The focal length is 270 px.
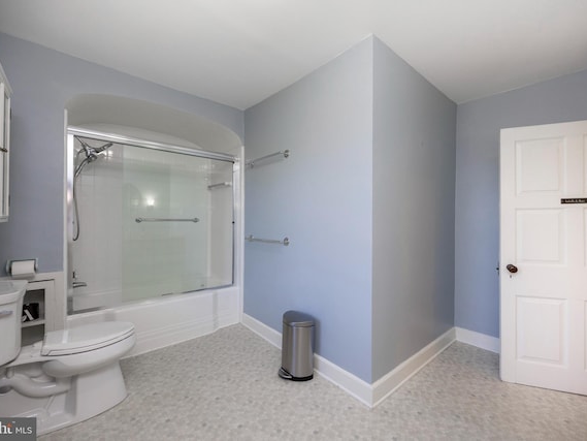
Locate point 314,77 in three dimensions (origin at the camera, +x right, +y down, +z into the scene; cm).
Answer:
(16, -110, 209)

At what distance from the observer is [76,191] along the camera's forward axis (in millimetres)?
2786

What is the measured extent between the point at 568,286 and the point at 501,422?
1.02m

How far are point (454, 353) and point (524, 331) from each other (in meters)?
0.61

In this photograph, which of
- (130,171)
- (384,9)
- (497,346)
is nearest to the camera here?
(384,9)

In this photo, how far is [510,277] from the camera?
78.1 inches

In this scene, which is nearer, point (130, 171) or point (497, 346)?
point (497, 346)

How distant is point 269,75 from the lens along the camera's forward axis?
220 cm

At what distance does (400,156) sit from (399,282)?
90 cm

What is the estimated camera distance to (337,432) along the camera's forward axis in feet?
4.84

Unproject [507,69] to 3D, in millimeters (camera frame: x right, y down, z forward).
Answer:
(1608, -1135, 2032)

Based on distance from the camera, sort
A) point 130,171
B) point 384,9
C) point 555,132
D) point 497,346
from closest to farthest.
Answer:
point 384,9, point 555,132, point 497,346, point 130,171

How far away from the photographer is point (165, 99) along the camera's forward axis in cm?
241

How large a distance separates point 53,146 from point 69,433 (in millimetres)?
1785

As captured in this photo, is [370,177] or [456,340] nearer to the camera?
[370,177]

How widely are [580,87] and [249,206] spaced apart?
2902 millimetres

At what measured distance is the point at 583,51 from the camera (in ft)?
5.88

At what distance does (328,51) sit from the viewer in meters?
1.85

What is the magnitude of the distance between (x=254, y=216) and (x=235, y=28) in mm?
1621

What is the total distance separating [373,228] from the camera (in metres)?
1.71

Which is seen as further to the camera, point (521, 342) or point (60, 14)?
point (521, 342)

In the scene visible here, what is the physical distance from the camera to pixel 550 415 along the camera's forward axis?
1.60m

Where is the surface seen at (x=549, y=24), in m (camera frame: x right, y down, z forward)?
(1.48, -1.13, 1.56)
